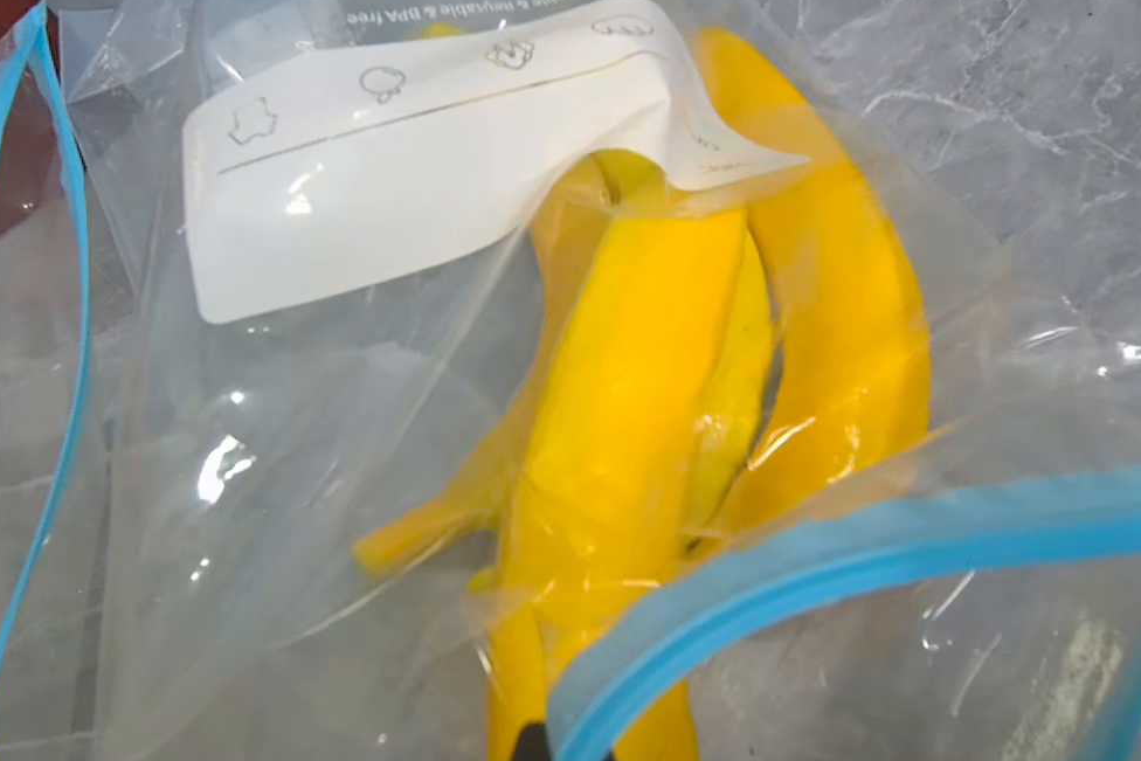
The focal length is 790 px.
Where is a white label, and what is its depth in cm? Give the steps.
Pixel: (368, 163)
Opposite edges: (444, 37), (500, 237)
Size in the image = √((500 - 444)² + (237 - 37)²) = 208 px
Physical size ≈ 5.7 cm
Distance = focal length × physical size / size in the image = 790 × 5.7 / 208 = 21.6 cm
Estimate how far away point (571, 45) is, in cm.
21.0
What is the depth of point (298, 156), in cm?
20.5
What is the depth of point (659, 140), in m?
0.199
